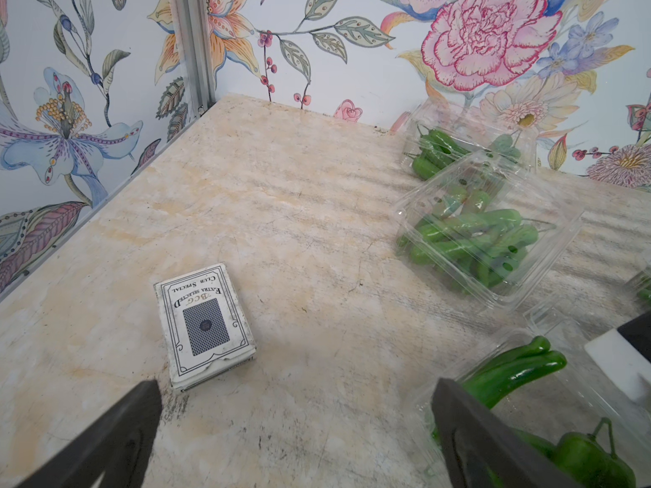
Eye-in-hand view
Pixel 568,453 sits 19.0 cm from the camera.
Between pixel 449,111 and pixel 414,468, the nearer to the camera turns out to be pixel 414,468.
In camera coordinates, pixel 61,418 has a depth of 18.5 cm.
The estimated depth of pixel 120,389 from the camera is 20.2 cm.
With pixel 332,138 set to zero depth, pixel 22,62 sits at -23.0 cm.
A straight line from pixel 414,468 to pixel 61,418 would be 25.2 cm long.
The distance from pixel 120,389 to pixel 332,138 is 41.6 cm.
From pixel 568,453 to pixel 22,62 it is 52.9 cm.
